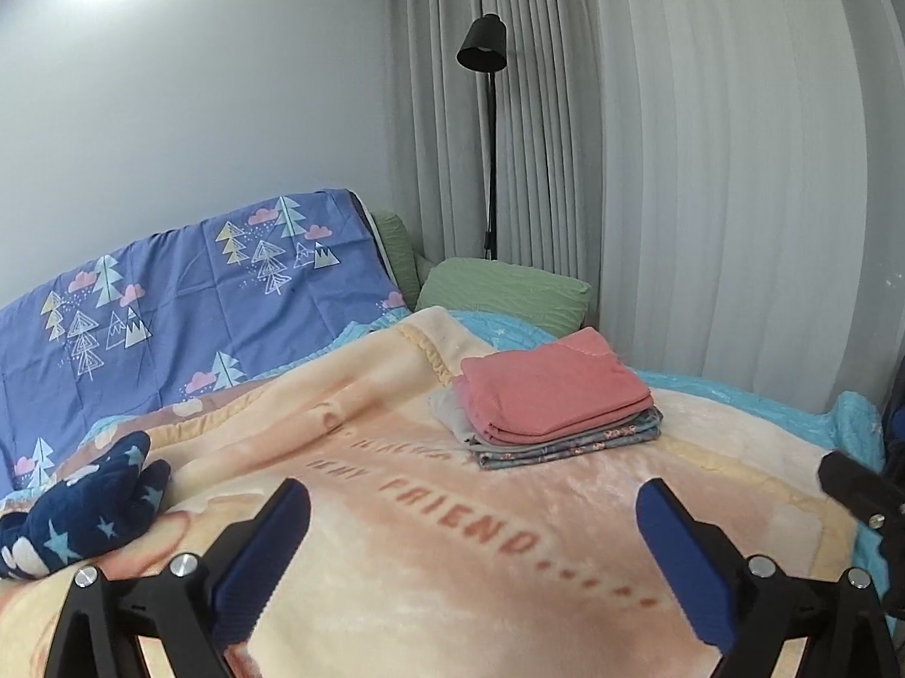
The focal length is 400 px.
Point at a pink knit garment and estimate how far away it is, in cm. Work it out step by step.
Position in the image: (567, 387)
Edge pixels: (464, 410), (629, 369)
Apparent size = sqrt((629 - 464)**2 + (410 - 369)**2) = 170 px
Real size ~ 19.2 cm
Depth = focal length * real size / apparent size = 400 * 19.2 / 170 = 45.2 cm
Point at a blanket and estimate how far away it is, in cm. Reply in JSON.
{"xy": [458, 617], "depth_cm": 23.2}
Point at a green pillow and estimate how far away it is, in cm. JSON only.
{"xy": [553, 301], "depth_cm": 89.9}
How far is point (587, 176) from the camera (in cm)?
92.9
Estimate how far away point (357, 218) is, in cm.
119.4
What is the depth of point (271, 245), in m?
1.020
